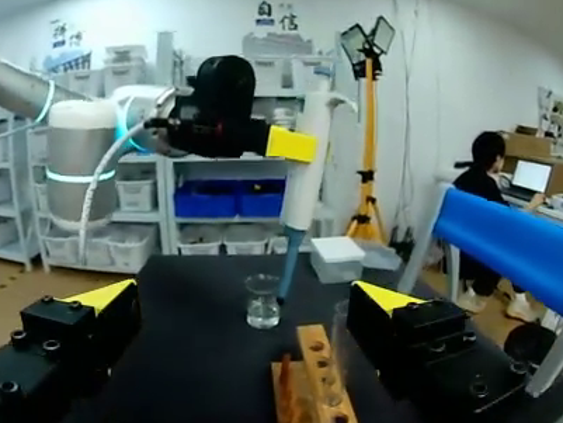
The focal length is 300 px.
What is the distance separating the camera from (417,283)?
2.110 ft

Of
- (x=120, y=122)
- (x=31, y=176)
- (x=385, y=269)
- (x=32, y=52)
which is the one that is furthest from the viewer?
(x=32, y=52)

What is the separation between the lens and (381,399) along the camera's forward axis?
1.092 feet

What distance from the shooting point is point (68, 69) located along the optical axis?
1.955 metres

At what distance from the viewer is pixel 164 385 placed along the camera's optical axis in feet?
1.139

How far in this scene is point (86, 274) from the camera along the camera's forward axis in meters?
1.976

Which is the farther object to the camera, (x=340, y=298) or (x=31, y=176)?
(x=31, y=176)

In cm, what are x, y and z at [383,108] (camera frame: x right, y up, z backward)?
(93.7, 88.7, -243.1)

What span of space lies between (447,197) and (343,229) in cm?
230.6

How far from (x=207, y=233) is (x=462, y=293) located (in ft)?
6.238

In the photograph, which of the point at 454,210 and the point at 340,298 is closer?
the point at 454,210

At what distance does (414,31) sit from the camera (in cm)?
228.2

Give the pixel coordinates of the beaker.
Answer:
(264,298)

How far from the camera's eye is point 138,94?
33.0 centimetres

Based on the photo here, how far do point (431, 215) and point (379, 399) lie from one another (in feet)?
0.886

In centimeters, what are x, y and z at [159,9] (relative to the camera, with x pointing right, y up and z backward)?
(-101.9, 173.7, -196.0)

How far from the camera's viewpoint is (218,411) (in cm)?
31.7

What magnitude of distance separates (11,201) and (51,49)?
1.543m
